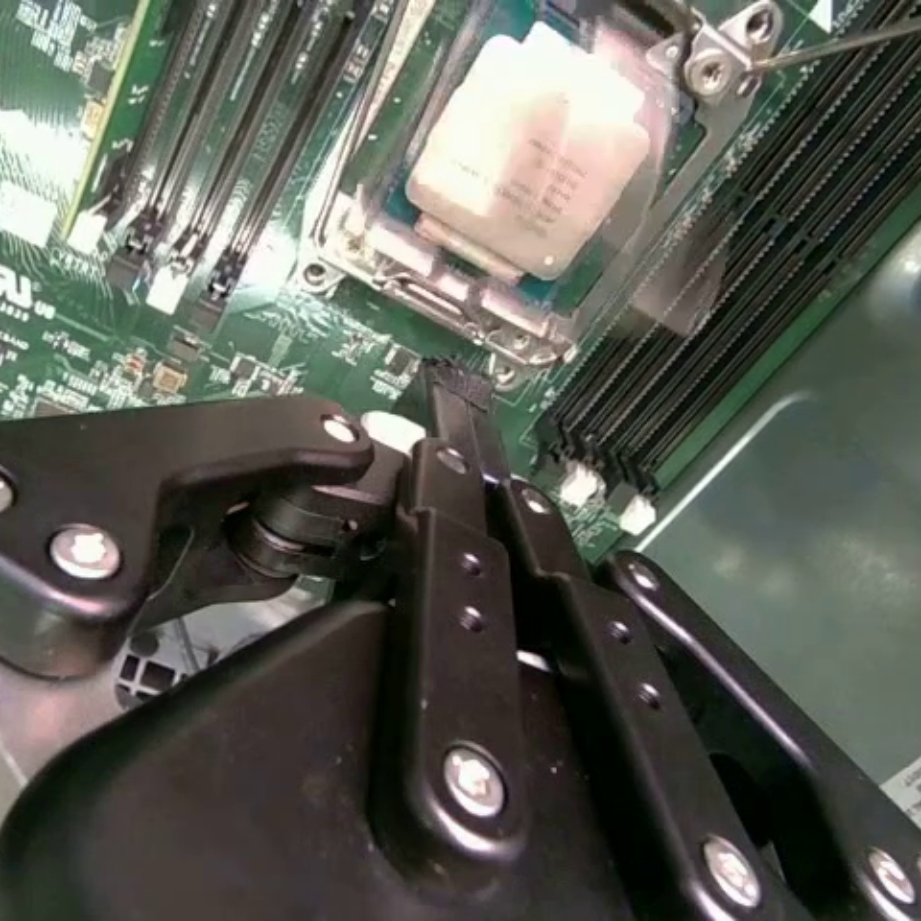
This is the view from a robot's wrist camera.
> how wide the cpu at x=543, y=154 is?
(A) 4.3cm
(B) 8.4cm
A
